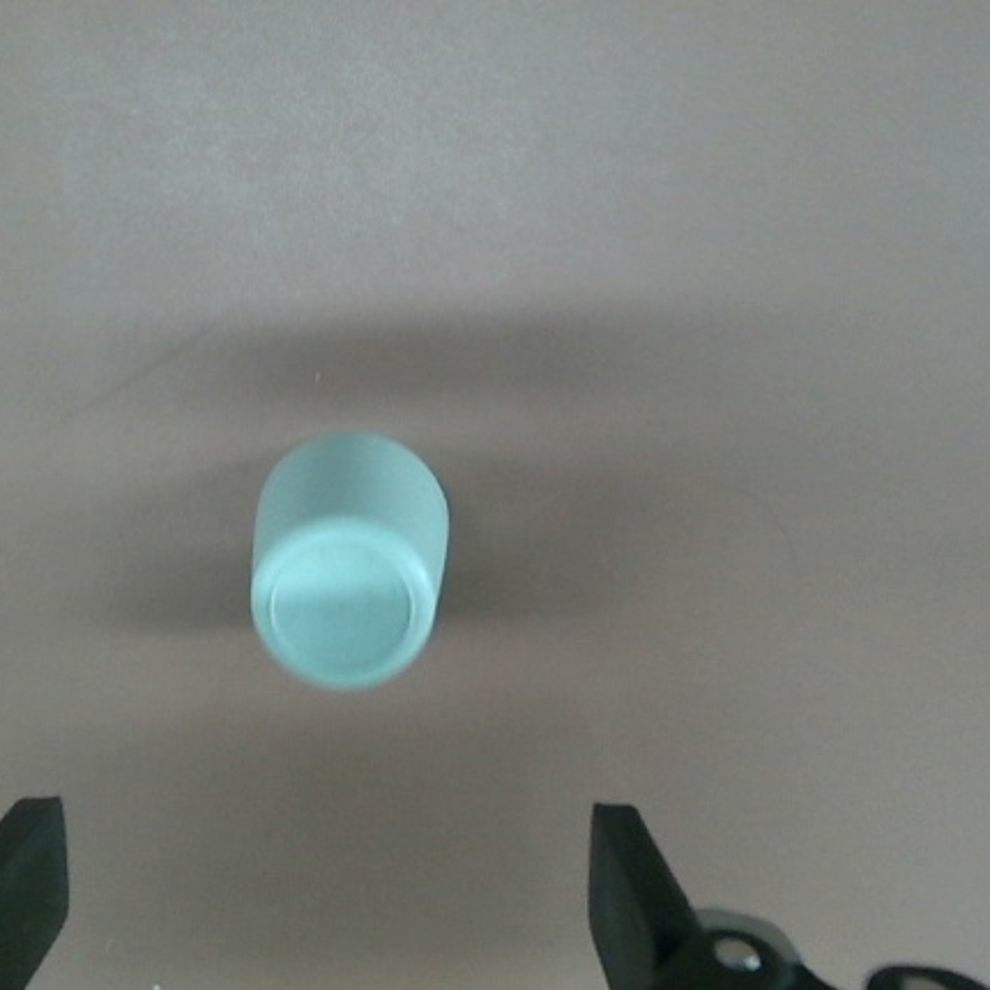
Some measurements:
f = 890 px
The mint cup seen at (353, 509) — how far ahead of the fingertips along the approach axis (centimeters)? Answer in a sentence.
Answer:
To be level with the mint cup seen at (353, 509), the gripper must still advance 11.6 cm.
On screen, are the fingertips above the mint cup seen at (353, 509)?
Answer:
No.
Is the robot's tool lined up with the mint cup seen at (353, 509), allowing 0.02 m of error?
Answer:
no
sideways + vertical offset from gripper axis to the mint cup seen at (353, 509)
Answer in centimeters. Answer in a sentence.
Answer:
In the gripper's frame, pointing the fingers straight at the mint cup seen at (353, 509) calls for a shift of 0.2 cm to the left and 4.4 cm up.
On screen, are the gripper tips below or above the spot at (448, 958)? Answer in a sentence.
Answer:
In the 2D image, the gripper tips are above the spot at (448, 958).
